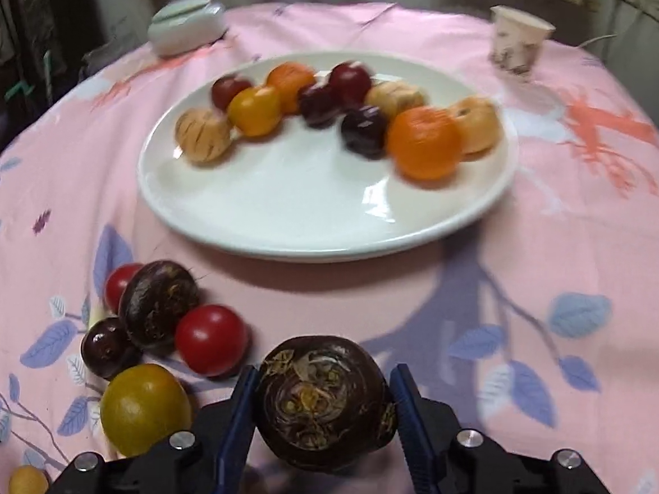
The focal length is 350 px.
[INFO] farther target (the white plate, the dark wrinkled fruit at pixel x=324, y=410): The white plate.
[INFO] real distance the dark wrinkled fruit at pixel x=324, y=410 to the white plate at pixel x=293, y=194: 6 inches.
